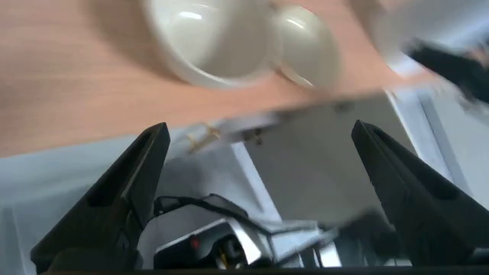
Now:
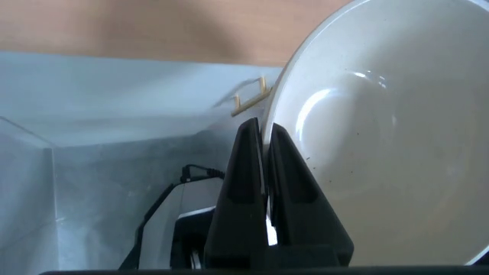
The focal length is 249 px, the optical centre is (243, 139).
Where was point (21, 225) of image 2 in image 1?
out of view
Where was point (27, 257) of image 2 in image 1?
out of view
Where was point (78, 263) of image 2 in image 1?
out of view
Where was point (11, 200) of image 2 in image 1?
out of view
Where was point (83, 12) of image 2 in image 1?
[13, 123]
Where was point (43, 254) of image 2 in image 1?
out of view
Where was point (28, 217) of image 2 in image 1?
out of view
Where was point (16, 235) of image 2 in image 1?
out of view
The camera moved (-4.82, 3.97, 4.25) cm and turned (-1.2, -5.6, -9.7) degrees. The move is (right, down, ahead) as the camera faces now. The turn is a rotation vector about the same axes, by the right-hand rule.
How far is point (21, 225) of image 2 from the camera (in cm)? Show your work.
Same point in image 1: out of view, so can't triangulate
Depth by eye ≈ 49.1 cm
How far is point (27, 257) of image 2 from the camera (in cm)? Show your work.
Same point in image 1: out of view, so can't triangulate
Depth by eye ≈ 51.8 cm
